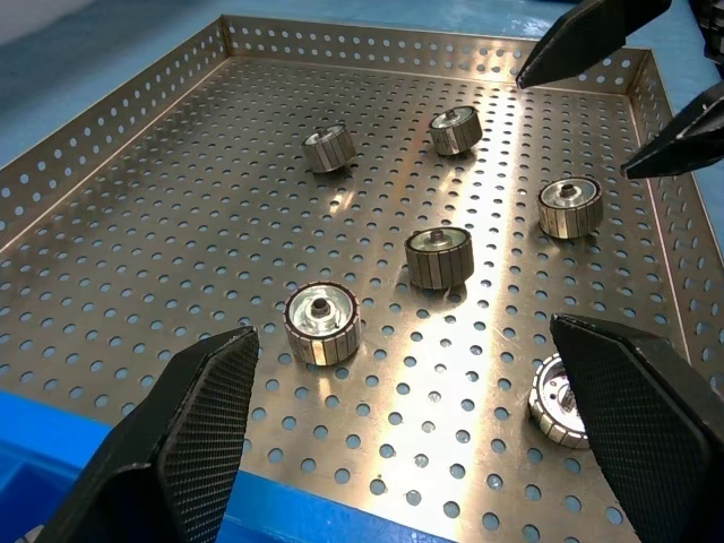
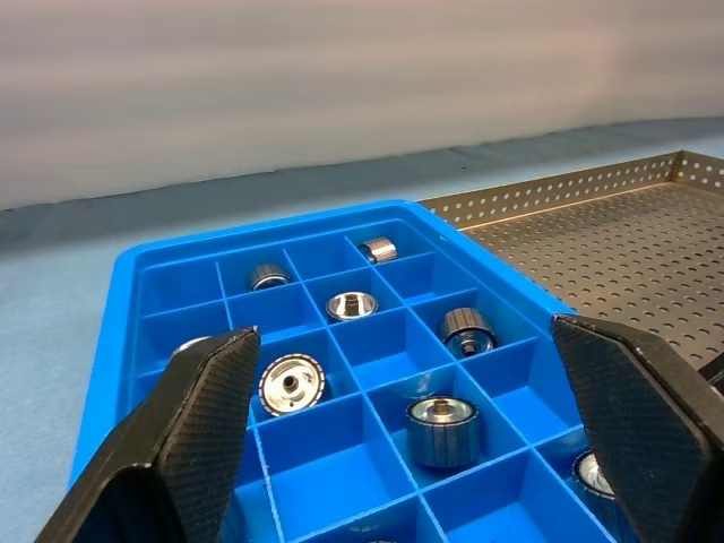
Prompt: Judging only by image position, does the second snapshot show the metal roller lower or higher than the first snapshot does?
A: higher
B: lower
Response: B: lower

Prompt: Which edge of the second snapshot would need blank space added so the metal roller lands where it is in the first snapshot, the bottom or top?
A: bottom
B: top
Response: A: bottom

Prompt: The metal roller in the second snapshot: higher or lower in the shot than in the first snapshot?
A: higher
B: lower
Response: B: lower

